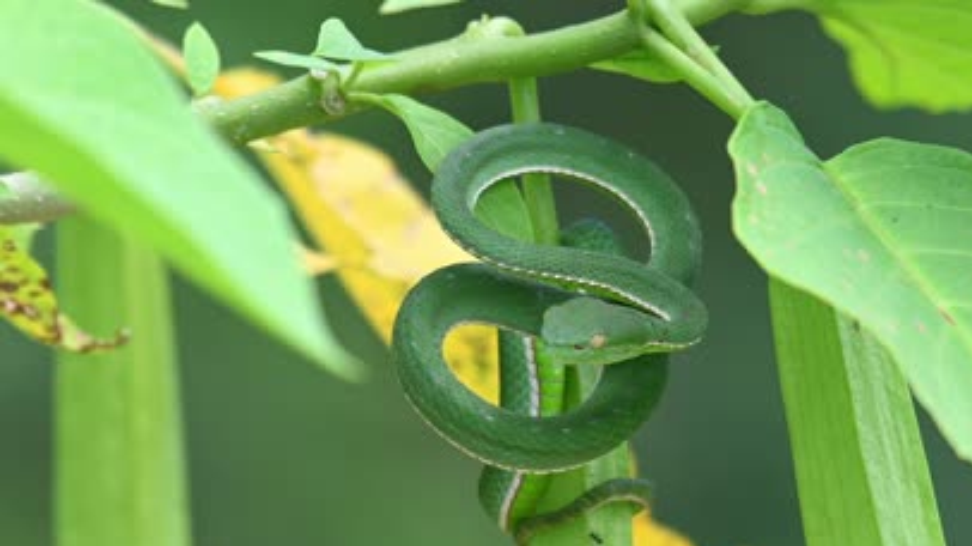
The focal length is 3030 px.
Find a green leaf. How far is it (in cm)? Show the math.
Location: (441, 144)
Endpoints: (386, 94), (532, 235)
Apparent span = √((532 − 386)² + (235 − 94)²) = 203 px
Real span ≈ 4.5 cm
Distance = focal length × real span ÷ apparent span = 3030 × 4.5 ÷ 203 = 67.2 cm
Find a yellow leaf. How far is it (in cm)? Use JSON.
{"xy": [396, 262], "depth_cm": 80.3}
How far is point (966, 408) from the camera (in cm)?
56.9
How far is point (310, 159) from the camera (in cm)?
83.6
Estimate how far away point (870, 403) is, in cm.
63.7
